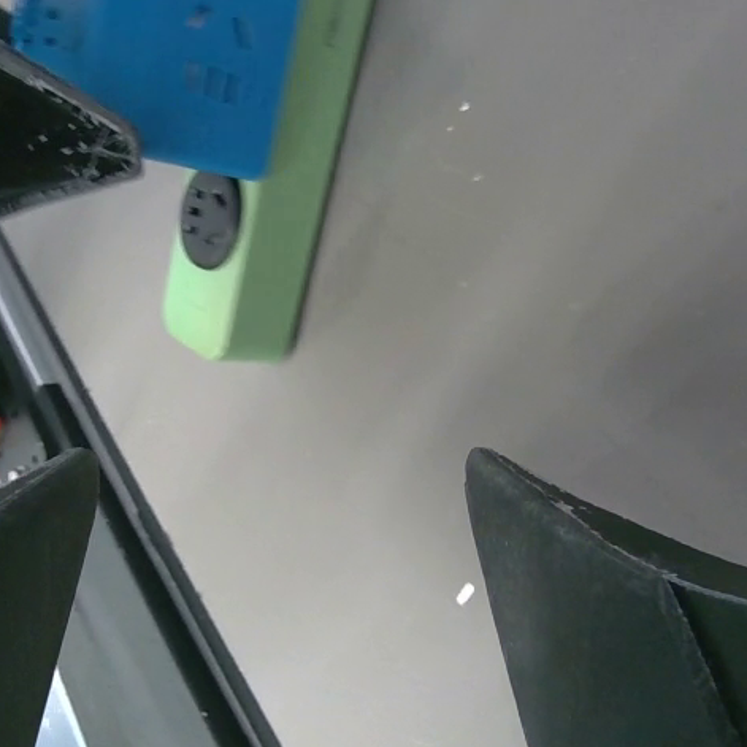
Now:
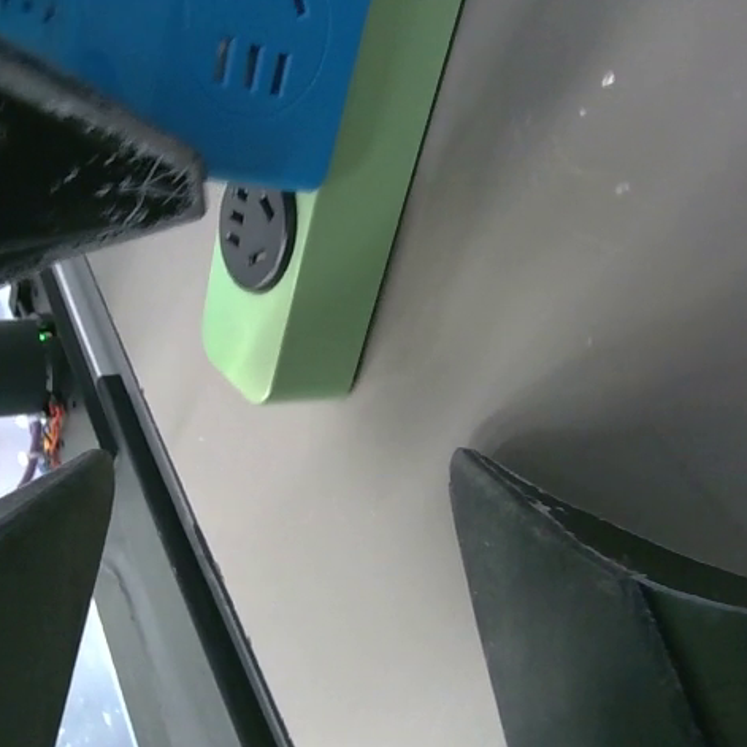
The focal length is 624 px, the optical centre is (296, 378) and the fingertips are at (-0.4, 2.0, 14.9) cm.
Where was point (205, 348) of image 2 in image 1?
[165, 320]
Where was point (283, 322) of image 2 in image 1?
[234, 290]
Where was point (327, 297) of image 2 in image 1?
[269, 270]
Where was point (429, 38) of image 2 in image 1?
[336, 76]
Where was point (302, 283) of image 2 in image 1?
[249, 256]
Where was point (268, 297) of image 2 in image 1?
[221, 271]
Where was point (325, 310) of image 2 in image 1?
[270, 285]
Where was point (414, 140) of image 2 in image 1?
[332, 151]
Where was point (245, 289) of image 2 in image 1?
[201, 267]
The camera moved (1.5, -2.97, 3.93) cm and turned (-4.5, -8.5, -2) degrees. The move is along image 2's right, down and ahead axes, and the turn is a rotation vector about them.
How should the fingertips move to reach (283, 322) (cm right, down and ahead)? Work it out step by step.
Match in image 1: (234, 290)
Lens distortion: small
With the camera's turn undone = (234, 290) rotated by (4.5, 8.5, 2) degrees = (331, 239)
Shift in y = 239 - 322 = -83 px
Pixels from centre = 239 - 378 = -139 px
Depth = (focal length * move down - pixels from centre * move ahead) / shift = (624 * (-2.97) - (-139) * 3.93) / (-83) = (-1853.28 - (-546.27)) / (-83) = -1307.01 / (-83) = 15.7 cm
Right of the camera = (x - centre x) * depth / focal length = (283 - 296) * 15.7 / 624 = -0.3 cm
Down from the camera = (y - centre y) * depth / focal length = (322 - 378) * 15.7 / 624 = -1.4 cm
From the fingertips = (right, down, depth) - fingertips = (-0.3, -1.4, 15.7) - (-0.4, 2.0, 14.9) = (0.1, -3.4, 0.8) cm
Would the fingertips close on that exact spot? no
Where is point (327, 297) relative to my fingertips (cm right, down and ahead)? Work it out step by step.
Match in image 1: (269, 270)
Lens distortion: small
With the camera's turn undone = (269, 270) rotated by (4.5, 8.5, 2) degrees = (367, 219)
Shift in y = 219 - 297 = -78 px
Pixels from centre = 219 - 378 = -159 px
Depth = (focal length * move down - pixels from centre * move ahead) / shift = (624 * (-2.97) - (-159) * 3.93) / (-78) = (-1853.28 - (-624.87)) / (-78) = -1228.41 / (-78) = 15.7 cm
Right of the camera = (x - centre x) * depth / focal length = (327 - 296) * 15.7 / 624 = 0.8 cm
Down from the camera = (y - centre y) * depth / focal length = (297 - 378) * 15.7 / 624 = -2.0 cm
From the fingertips = (right, down, depth) - fingertips = (0.8, -2.0, 15.7) - (-0.4, 2.0, 14.9) = (1.2, -4.0, 0.8) cm
Would the fingertips close on that exact spot? no
